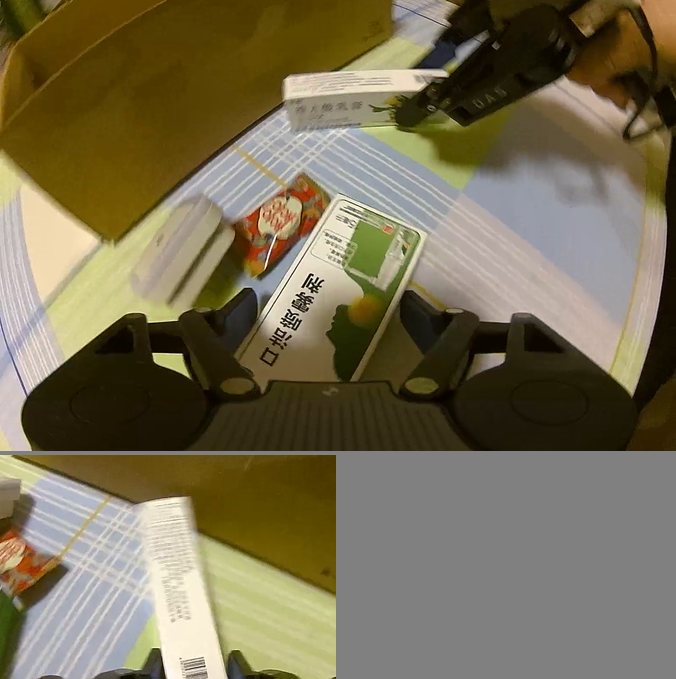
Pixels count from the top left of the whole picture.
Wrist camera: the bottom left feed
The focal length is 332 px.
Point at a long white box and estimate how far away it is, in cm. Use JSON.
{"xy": [183, 591], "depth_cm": 15.3}
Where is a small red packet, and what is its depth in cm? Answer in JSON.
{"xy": [13, 561], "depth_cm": 18.2}
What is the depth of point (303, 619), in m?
0.192
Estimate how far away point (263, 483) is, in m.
0.155
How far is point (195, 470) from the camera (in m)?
0.169
